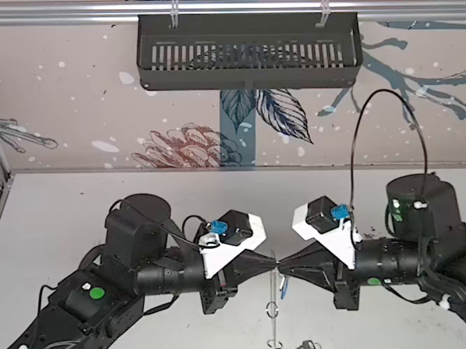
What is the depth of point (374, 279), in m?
0.601
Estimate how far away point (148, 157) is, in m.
1.276
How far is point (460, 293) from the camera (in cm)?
50.3
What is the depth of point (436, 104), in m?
1.160
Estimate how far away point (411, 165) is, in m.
1.287
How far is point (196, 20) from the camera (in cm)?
95.4
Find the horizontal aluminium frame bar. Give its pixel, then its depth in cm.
(423, 10), 97.2 cm
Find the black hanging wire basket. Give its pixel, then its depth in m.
(204, 55), 1.099 m
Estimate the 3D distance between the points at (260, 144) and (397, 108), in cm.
32.9
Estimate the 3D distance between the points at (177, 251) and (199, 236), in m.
0.044
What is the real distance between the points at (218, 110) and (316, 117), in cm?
23.2
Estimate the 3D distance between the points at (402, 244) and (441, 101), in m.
0.703
